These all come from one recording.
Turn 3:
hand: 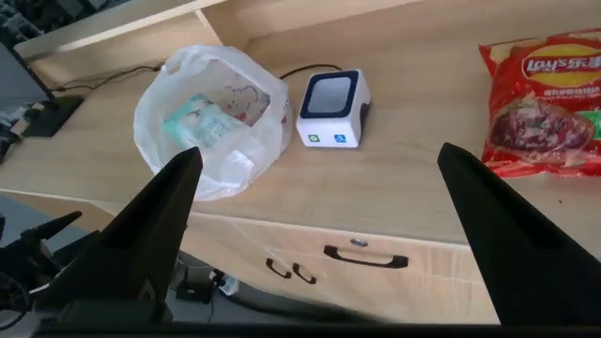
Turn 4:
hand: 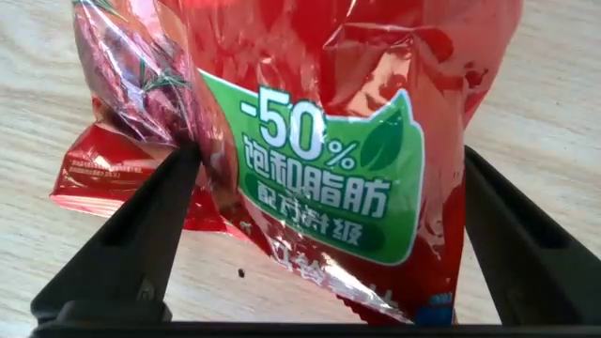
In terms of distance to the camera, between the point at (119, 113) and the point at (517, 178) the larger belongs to the point at (517, 178).
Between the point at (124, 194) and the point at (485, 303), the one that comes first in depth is the point at (124, 194).
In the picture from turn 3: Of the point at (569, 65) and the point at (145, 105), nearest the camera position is the point at (569, 65).
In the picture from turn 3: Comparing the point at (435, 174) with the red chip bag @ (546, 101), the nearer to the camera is the red chip bag @ (546, 101).
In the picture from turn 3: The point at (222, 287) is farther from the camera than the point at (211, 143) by 846 millimeters.
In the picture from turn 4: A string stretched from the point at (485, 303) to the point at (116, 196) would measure 193 millimeters.
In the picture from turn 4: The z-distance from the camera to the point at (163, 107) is 119 millimeters.
